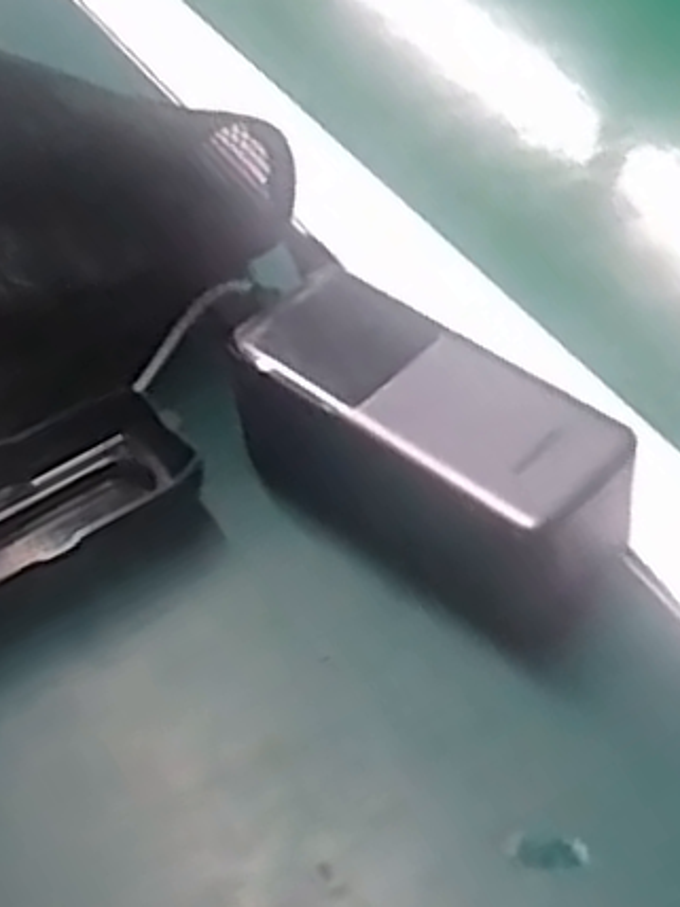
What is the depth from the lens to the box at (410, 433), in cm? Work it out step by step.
Opposite edges: (234, 331), (615, 559)
Actual size across the view ≈ 14.0 cm
Size in the image = √((615 − 234)² + (559 − 331)²) = 444 px
Focal length ≈ 1460 px
Distance = focal length × actual size / size in the image = 1460 × 14.0 / 444 = 46.0 cm
